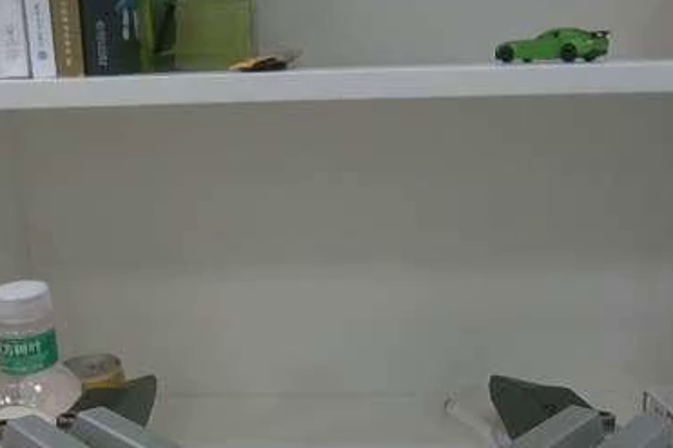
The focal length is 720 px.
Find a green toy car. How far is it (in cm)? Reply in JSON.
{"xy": [552, 48], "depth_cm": 52.1}
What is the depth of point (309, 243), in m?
0.730
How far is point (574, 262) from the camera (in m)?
0.724
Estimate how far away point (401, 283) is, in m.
0.736
